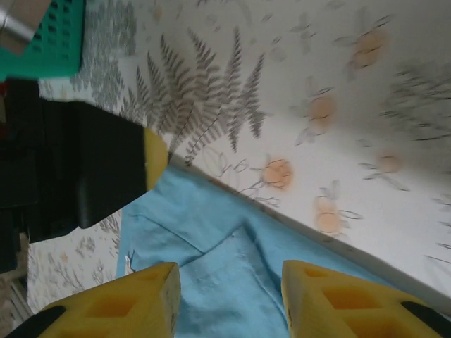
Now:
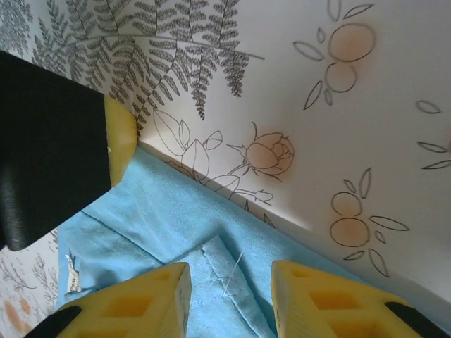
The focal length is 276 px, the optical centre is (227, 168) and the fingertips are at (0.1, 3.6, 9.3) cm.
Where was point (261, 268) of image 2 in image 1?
[271, 249]
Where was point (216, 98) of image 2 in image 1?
[244, 138]
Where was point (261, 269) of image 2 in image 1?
[271, 249]
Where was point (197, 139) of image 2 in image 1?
[231, 165]
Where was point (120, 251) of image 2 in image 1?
[173, 244]
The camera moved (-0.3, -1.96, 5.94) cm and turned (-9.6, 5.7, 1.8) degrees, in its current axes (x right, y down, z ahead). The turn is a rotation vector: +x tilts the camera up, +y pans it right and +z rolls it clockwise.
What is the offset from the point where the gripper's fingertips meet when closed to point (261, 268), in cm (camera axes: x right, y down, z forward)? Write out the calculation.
Same point in image 1: (271, 249)
Lens distortion: small
With the camera's turn undone = (271, 249) rotated by (9.6, -5.7, -1.8) degrees = (244, 199)
Disparity in y = 199 - 268 = -69 px
Pixels from centre = 199 - 168 = 31 px
Depth = (focal length * move down - pixels from centre * move ahead) / disparity = (276 * (-1.96) - 31 * 5.94) / (-69) = (-540.96 - 184.14) / (-69) = -725.1 / (-69) = 10.5 cm
Right of the camera = (x - centre x) * depth / focal length = (261 - 227) * 10.5 / 276 = 1.3 cm
Down from the camera = (y - centre y) * depth / focal length = (268 - 168) * 10.5 / 276 = 3.8 cm
From the fingertips = (right, down, depth) - fingertips = (1.3, 3.8, 10.5) - (0.1, 3.6, 9.3) = (1.2, 0.2, 1.2) cm
Between the fingers? maybe
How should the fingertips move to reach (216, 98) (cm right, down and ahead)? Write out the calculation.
Same point in image 1: (244, 138)
Lens distortion: small
With the camera's turn undone = (244, 138) rotated by (9.6, -5.7, -1.8) degrees = (215, 90)
Disparity in y = 90 - 98 = -8 px, too small to triangulate
Depth by eye ≈ 11.0 cm
Right of the camera = (x - centre x) * depth / focal length = (216 - 227) * 11.0 / 276 = -0.4 cm
Down from the camera = (y - centre y) * depth / focal length = (98 - 168) * 11.0 / 276 = -2.8 cm
From the fingertips = (right, down, depth) - fingertips = (-0.4, -2.8, 11.0) - (0.1, 3.6, 9.3) = (-0.5, -6.4, 1.7) cm
Between the fingers? no
